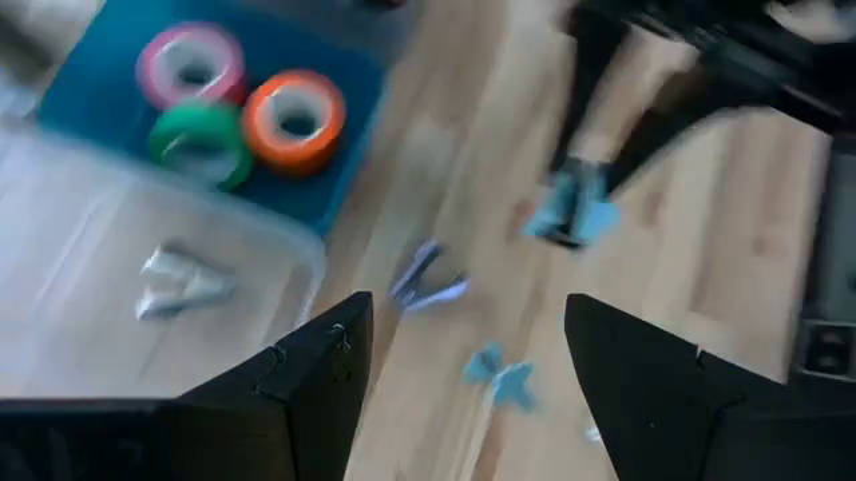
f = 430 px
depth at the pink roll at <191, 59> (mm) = 295
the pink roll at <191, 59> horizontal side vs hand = left
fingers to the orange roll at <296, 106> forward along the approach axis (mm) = 215
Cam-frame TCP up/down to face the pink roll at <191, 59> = up
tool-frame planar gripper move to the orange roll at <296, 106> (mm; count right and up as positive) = -104, 43
